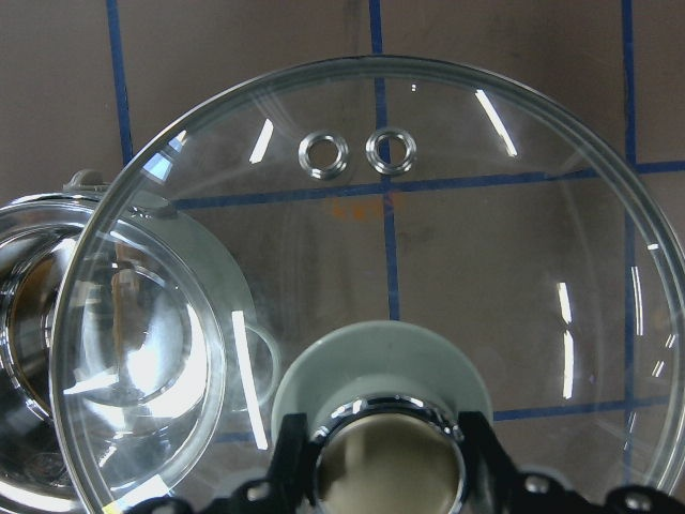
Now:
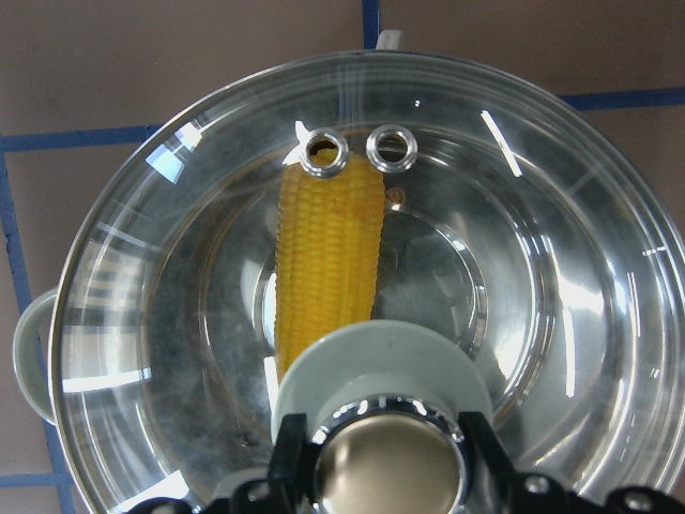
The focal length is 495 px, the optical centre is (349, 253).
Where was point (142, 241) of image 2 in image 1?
out of view
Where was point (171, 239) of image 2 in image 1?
out of view
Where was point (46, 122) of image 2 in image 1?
out of view
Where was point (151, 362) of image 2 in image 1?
out of view
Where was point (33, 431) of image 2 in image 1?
out of view
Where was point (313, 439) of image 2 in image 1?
moved
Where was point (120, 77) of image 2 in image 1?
out of view
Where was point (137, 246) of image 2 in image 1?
out of view
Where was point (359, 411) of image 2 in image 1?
moved
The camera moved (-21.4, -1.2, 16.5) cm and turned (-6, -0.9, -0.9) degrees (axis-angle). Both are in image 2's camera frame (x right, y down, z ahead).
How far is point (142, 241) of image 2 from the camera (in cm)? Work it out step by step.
Same point in image 1: out of view, so can't triangulate
Estimated depth: about 18.5 cm
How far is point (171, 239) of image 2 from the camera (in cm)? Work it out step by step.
Same point in image 1: out of view, so can't triangulate
Estimated depth: about 19.4 cm
